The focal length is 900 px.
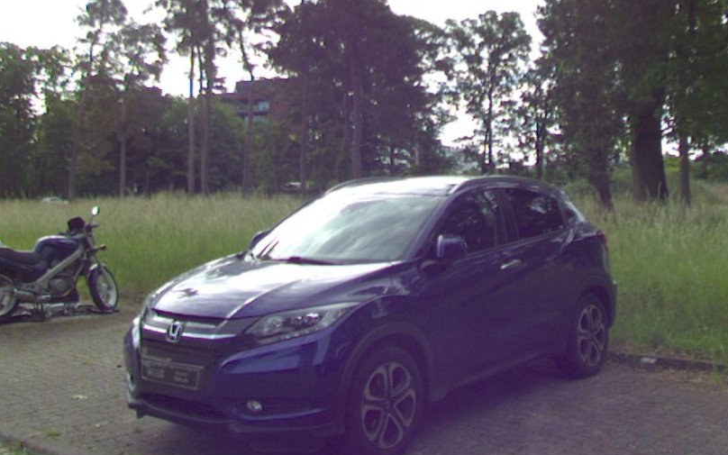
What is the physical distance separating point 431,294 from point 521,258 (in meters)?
1.17

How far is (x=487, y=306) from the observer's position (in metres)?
5.84

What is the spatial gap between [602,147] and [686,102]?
376cm

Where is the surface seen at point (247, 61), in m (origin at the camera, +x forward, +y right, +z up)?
(64.61, -8.48, 11.70)

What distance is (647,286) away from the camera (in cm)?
932

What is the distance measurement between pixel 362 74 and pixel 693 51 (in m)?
41.1

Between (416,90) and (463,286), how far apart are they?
5601 centimetres

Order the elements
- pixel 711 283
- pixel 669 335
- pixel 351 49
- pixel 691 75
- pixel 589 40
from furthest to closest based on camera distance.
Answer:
pixel 351 49, pixel 691 75, pixel 589 40, pixel 711 283, pixel 669 335

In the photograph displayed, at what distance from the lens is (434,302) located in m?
5.39

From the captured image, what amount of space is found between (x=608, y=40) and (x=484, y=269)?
19119 millimetres

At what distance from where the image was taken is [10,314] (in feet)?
33.8

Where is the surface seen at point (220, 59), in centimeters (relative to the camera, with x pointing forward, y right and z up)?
(6321, -1021, 1167)

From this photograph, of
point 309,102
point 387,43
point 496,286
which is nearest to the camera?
point 496,286

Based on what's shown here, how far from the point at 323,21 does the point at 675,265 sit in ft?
173

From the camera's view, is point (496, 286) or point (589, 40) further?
point (589, 40)

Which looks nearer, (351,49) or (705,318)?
(705,318)

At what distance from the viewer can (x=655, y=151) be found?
31.6m

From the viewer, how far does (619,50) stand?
908 inches

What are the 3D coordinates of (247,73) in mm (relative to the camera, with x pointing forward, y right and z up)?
(64685, -8485, 10912)

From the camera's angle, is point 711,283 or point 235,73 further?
point 235,73

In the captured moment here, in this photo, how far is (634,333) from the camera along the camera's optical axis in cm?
806

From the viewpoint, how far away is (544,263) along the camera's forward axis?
6583 mm

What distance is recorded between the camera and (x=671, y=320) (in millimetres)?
8360
